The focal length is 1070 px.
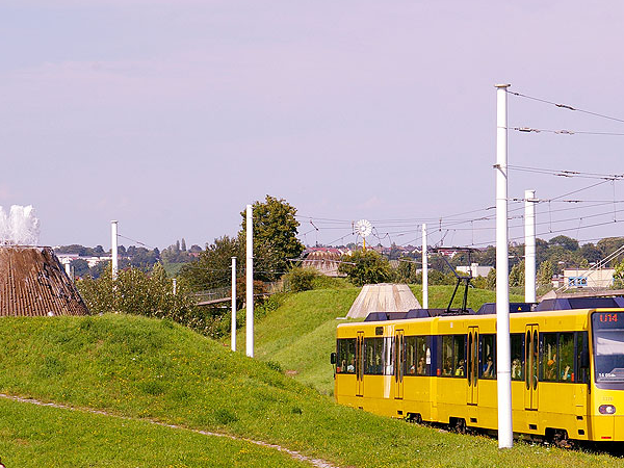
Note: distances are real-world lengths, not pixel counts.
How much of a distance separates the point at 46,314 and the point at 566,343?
2429 centimetres

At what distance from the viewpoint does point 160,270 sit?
76.3m

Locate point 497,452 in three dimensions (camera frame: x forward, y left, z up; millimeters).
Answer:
(22095, -3894, -4598)

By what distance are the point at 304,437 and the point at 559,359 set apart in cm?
872

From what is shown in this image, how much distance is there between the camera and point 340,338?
42966mm

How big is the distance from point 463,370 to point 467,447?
563cm

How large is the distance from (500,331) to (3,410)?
48.4ft

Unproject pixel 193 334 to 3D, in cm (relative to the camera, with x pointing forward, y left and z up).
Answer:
(4404, 484, -413)

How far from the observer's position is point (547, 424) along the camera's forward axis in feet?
83.7

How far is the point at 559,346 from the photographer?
2496 centimetres

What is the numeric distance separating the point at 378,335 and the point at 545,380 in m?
13.1

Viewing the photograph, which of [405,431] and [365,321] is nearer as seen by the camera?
[405,431]

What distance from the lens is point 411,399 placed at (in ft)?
115

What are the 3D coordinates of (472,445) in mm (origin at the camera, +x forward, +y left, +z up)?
(26405, -4022, -5304)

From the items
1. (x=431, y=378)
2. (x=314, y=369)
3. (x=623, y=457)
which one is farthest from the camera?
(x=314, y=369)

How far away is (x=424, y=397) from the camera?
33806 mm

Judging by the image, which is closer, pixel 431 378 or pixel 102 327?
pixel 431 378

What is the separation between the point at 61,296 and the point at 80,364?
793 centimetres

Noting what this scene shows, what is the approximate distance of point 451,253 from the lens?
56.5 metres

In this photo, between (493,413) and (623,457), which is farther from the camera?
(493,413)

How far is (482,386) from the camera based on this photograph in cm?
2957

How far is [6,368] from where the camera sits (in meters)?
36.0

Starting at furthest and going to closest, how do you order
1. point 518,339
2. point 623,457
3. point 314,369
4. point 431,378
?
point 314,369 → point 431,378 → point 518,339 → point 623,457
